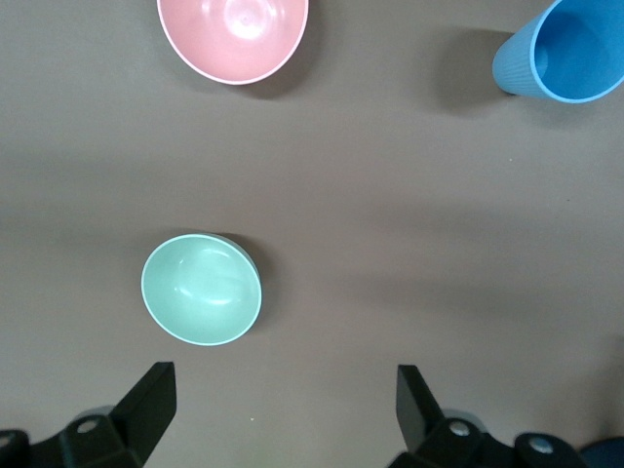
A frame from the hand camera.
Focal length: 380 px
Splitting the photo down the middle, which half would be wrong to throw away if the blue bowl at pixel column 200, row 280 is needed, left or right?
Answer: left
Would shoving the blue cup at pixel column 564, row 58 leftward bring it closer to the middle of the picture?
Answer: yes
